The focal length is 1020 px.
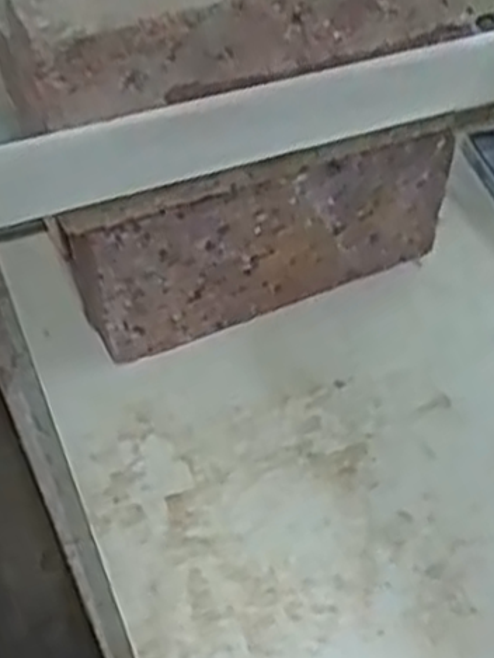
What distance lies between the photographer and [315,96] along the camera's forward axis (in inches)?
18.86

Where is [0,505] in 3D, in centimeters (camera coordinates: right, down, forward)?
(-29.0, 20.9, 121.7)

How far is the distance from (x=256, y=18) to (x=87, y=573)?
0.26 meters

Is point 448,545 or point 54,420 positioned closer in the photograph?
point 448,545

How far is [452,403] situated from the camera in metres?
0.55

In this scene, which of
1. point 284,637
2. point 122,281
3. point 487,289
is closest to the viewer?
point 284,637

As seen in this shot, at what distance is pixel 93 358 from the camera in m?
0.58

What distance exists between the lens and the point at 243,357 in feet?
1.87

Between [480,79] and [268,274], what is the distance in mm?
149

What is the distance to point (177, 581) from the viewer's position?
486 mm

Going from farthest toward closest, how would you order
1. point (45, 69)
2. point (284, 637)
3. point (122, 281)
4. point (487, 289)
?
point (487, 289), point (122, 281), point (284, 637), point (45, 69)

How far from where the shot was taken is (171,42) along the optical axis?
42.7cm

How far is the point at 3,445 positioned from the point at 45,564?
15.2 cm

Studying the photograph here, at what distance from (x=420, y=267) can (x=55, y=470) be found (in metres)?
0.24

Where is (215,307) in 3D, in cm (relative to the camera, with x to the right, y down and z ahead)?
(-1.7, -1.1, 56.7)

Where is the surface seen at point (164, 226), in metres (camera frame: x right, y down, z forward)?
(-0.039, -0.048, 0.502)

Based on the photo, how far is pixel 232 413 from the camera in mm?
546

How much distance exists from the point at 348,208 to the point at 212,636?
23.6cm

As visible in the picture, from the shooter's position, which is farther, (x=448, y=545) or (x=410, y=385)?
(x=410, y=385)

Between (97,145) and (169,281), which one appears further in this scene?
(169,281)

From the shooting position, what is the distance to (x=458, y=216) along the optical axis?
638 mm

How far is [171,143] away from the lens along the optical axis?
1.520 feet

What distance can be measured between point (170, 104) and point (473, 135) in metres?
0.29
